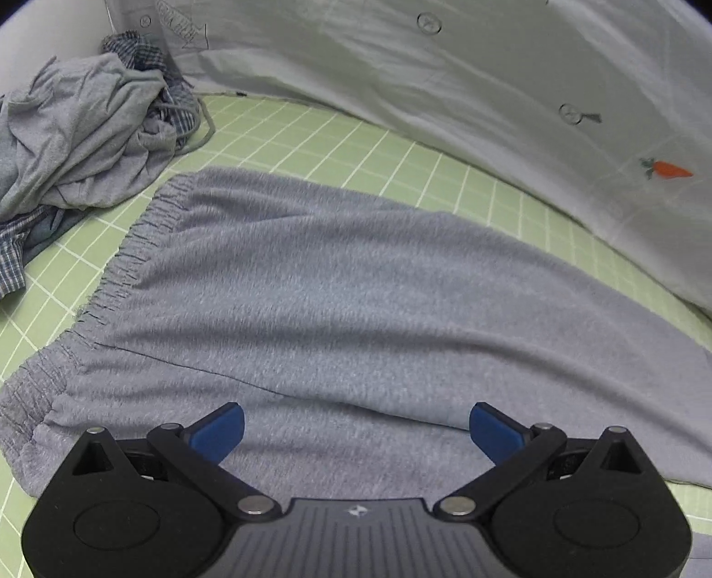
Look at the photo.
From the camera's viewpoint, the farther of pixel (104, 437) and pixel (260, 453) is pixel (260, 453).
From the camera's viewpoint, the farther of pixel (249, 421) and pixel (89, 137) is pixel (89, 137).
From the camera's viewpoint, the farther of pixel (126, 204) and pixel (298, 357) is pixel (126, 204).
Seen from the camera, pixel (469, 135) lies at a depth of 37.6 cm.
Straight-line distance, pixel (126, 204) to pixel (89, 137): 9.2 cm.
